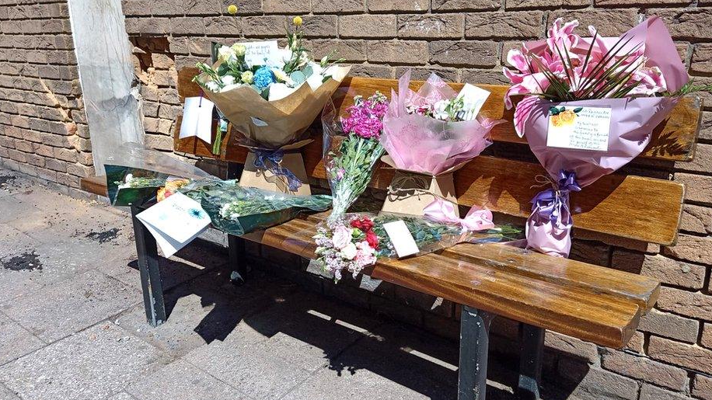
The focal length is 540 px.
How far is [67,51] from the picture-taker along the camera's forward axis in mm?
4477

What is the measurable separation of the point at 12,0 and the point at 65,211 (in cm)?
197

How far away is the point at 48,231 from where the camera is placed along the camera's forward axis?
4339mm

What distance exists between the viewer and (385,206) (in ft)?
7.83

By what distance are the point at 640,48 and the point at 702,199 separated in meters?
0.68

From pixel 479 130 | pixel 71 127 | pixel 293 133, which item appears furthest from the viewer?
pixel 71 127

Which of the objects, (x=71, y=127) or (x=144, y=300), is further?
(x=71, y=127)

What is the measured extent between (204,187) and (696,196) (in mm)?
2115

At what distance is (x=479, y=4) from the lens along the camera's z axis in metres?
2.37

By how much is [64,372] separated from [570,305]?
7.65ft

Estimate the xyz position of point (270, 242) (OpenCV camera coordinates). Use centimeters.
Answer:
(-37, 18, 232)

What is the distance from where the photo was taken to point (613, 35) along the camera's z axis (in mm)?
2078

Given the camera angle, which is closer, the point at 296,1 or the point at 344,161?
the point at 344,161

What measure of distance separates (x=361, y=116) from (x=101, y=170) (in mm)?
3375

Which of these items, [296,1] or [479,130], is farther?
[296,1]

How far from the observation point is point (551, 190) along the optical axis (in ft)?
6.71

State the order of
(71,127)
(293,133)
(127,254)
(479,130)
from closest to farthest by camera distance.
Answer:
(479,130) < (293,133) < (127,254) < (71,127)

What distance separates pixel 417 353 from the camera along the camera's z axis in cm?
277

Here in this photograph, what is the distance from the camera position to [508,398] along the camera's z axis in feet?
7.96

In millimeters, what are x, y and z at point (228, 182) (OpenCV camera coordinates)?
(-658, -88, 2775)

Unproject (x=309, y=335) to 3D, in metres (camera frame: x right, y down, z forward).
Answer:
(-0.25, 0.73, 2.91)

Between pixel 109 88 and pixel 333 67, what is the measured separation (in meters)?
2.70

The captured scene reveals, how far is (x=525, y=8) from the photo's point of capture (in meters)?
2.26
